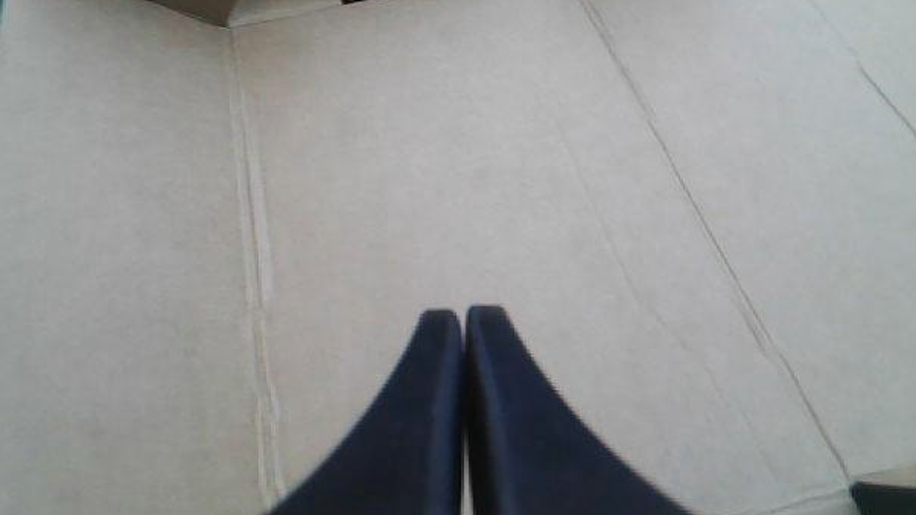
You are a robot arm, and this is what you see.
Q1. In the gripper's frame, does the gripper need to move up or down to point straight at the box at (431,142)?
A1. Down.

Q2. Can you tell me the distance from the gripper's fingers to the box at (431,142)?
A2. 227 mm.

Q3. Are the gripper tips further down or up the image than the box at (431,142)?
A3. Down.

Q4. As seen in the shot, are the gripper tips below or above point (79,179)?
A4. Below.

